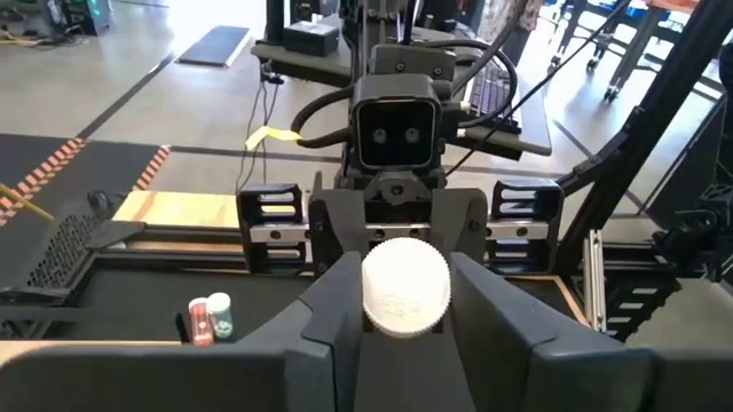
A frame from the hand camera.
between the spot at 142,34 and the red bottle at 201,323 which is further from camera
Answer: the spot at 142,34
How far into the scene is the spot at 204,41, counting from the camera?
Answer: 3.73 metres
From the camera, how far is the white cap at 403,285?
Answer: 0.10 metres
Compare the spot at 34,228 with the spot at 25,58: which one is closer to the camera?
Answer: the spot at 34,228
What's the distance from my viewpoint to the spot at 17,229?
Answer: 1.60 metres
